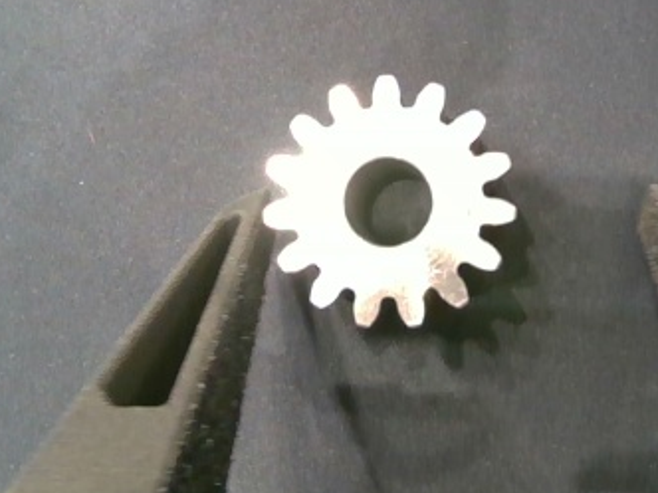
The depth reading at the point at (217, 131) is fourteen centimetres.
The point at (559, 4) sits twelve centimetres from the camera.
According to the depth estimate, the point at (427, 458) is thirteen centimetres from the camera.
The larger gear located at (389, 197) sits thirteen centimetres from the camera.
